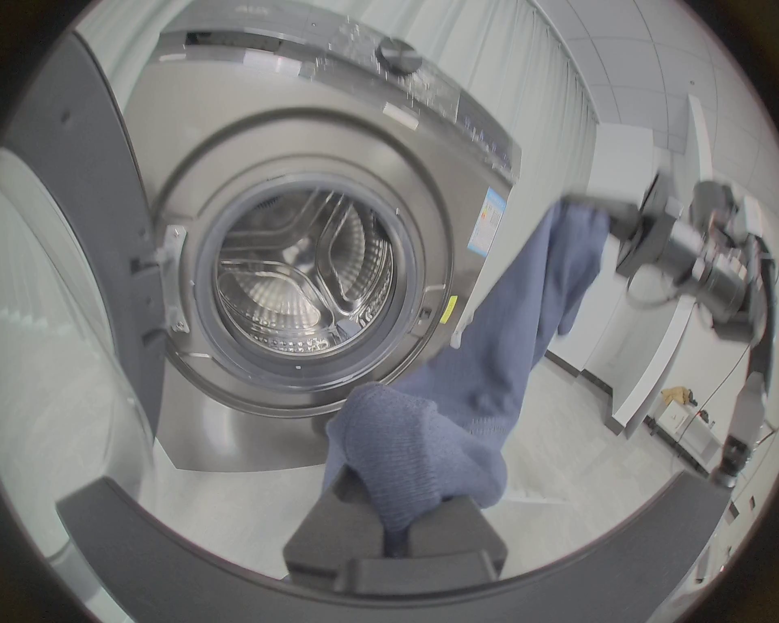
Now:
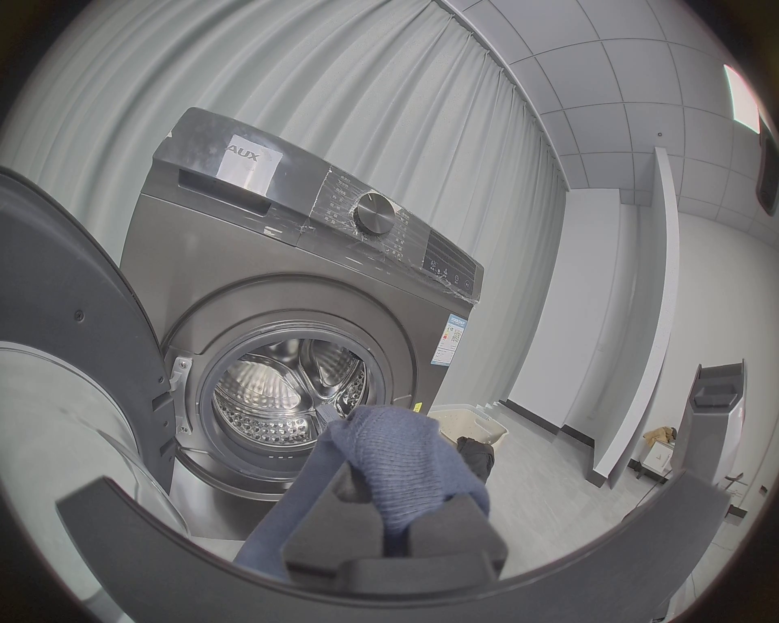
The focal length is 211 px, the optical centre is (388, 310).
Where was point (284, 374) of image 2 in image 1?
[301, 285]
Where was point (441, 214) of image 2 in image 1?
hidden
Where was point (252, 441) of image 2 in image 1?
[264, 347]
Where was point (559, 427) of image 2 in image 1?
[579, 370]
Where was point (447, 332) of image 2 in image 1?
[485, 211]
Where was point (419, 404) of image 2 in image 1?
[453, 299]
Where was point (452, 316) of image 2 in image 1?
[490, 192]
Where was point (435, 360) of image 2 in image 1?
[471, 245]
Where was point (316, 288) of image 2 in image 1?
[334, 128]
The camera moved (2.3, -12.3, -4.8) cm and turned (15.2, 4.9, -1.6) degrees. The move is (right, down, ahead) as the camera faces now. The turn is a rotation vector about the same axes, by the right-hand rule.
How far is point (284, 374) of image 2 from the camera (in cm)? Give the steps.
Match in image 1: (301, 285)
Lens distortion: too large to triangulate
Depth ≈ 56.8 cm
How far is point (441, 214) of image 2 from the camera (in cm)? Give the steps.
Match in image 1: hidden, so can't triangulate
Depth ≈ 104.5 cm
